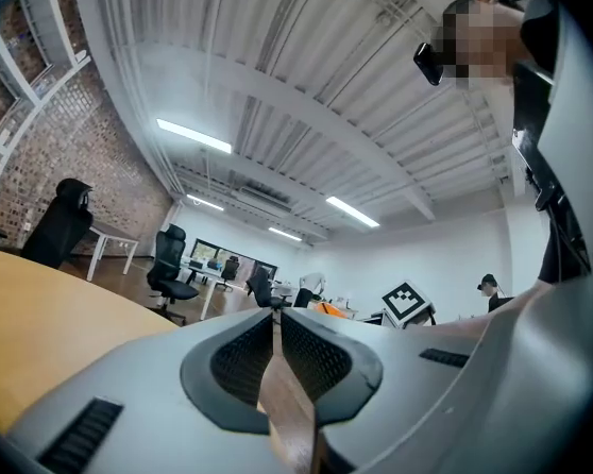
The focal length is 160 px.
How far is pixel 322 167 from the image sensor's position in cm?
264.1

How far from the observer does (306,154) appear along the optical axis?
242.1cm

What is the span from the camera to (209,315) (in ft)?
7.940

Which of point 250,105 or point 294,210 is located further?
point 294,210

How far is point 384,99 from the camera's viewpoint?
4.126 feet

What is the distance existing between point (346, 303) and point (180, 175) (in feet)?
17.439

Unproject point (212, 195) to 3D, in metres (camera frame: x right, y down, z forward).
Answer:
(-2.529, -1.244, 4.318)

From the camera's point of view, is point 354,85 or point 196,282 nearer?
point 354,85

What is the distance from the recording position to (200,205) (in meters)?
4.589

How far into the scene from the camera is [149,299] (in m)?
1.833

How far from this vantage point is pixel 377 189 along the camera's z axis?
283.5 centimetres

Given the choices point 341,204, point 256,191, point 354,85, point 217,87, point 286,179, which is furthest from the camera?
point 256,191

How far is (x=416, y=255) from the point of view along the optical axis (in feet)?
9.361

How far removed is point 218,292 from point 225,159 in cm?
357.8

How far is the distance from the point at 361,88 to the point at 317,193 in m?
2.332

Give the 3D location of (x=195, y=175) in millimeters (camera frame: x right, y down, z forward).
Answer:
(-2783, -1665, 3717)

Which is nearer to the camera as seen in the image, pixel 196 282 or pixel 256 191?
pixel 256 191

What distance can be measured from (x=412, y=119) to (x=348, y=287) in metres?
3.844

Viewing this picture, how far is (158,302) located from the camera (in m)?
1.805

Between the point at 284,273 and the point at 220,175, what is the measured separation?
3.852m

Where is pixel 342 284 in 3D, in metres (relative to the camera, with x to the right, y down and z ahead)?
(1.284, 1.315, 4.371)

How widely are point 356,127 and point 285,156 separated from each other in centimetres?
128.4

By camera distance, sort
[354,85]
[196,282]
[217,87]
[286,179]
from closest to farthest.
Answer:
1. [354,85]
2. [217,87]
3. [286,179]
4. [196,282]
